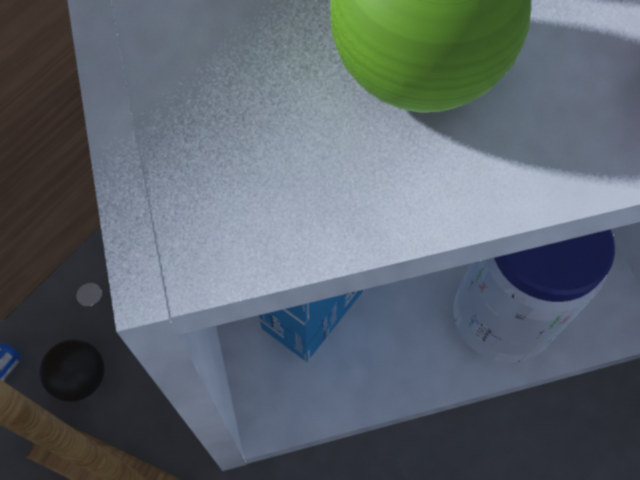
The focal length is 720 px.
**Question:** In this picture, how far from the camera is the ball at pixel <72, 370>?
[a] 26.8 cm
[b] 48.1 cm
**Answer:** b

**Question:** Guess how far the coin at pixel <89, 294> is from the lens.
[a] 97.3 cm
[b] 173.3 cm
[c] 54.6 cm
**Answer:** c

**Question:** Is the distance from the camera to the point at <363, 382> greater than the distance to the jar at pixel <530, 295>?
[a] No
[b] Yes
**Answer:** b

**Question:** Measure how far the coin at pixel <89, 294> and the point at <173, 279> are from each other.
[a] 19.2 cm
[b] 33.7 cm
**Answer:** b

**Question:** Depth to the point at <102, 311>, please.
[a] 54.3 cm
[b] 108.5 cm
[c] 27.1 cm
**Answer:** a

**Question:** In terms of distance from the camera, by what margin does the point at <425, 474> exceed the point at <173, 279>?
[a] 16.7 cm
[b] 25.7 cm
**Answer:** b

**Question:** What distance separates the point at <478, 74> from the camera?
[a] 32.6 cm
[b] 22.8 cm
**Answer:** b

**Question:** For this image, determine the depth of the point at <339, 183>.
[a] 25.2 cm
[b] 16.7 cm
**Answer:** a

